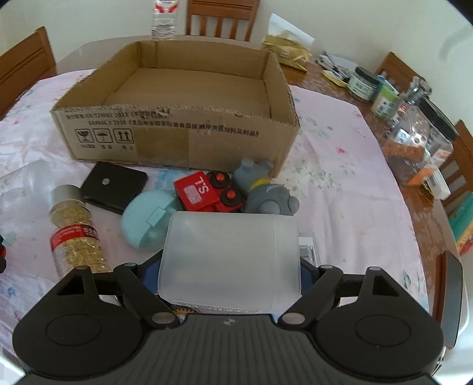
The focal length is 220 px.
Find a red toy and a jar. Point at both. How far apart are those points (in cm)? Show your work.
Red toy: pixel (210, 193), depth ≈ 19.0 cm
Jar: pixel (74, 242), depth ≈ 13.0 cm
Difference across the image ≈ 10.4 cm
Depth difference = 19.0 - 13.0 = 6.0 cm
Total distance = sqrt(difference across the image^2 + depth difference^2) = sqrt(10.4^2 + 6.0^2) = 12.0 cm
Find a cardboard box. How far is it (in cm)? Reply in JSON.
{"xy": [214, 84], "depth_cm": 32.8}
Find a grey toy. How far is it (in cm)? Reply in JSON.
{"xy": [265, 197], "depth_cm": 18.0}
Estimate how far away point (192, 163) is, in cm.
22.3
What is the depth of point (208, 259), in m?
0.114
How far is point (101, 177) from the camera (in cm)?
20.3
